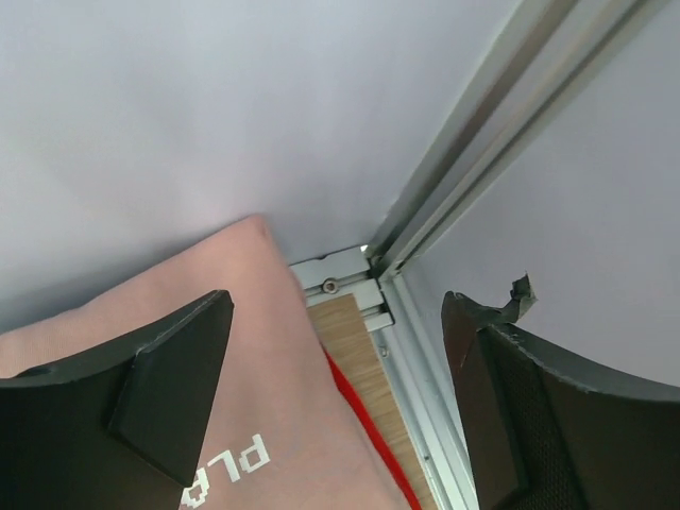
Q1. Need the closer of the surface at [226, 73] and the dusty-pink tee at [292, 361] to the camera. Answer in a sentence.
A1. The surface at [226, 73] is closer.

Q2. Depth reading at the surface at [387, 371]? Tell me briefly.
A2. Around 31.8 centimeters.

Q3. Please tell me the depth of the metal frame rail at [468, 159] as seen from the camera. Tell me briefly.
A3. About 21.5 centimeters.

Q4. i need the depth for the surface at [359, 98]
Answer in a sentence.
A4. I'd estimate 17.5 centimeters.

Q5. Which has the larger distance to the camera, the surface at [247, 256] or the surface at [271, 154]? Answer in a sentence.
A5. It would be the surface at [247, 256].

